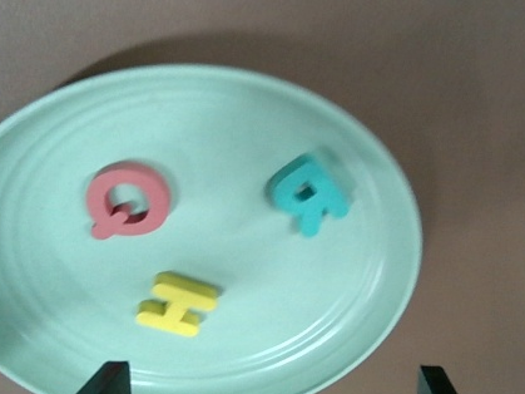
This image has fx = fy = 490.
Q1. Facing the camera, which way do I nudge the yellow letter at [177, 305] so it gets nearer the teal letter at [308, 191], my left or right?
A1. left

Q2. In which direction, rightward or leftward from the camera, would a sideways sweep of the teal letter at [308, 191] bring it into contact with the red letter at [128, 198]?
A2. leftward

